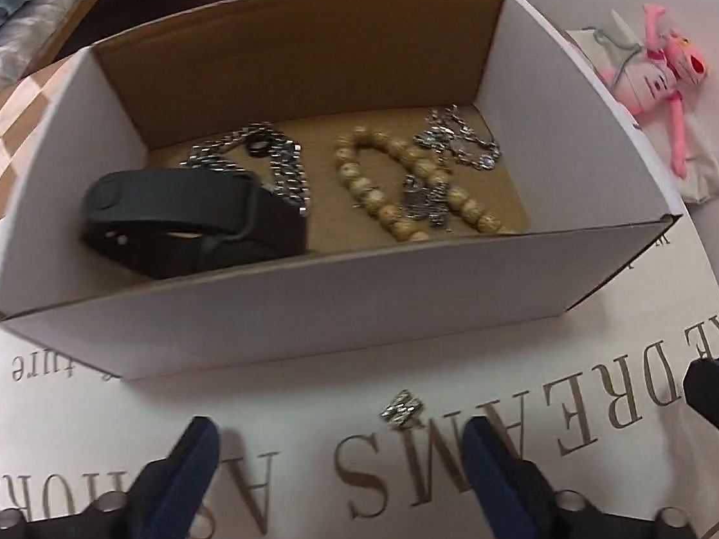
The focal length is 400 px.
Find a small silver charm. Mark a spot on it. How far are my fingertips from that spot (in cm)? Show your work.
Where the fingertips would meet: at (336, 417), depth ≈ 13.1 cm
Small silver charm: at (405, 408), depth ≈ 13.0 cm
Ahead = object depth - fingertip depth = 13.0 - 13.1 = -0.1 cm
Right of the fingertips ≈ 2.3 cm
Down from the fingertips ≈ -0.3 cm
Straight-line distance = √(ahead² + right² + down²) = √((-0.1)² + 2.3² + (-0.3)²) = 2.3 cm
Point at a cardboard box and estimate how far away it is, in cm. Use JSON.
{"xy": [334, 56], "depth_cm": 14.2}
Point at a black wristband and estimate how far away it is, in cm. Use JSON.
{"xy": [162, 222], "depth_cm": 9.7}
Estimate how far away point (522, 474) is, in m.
0.08
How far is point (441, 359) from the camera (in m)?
0.14
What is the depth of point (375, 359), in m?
0.14
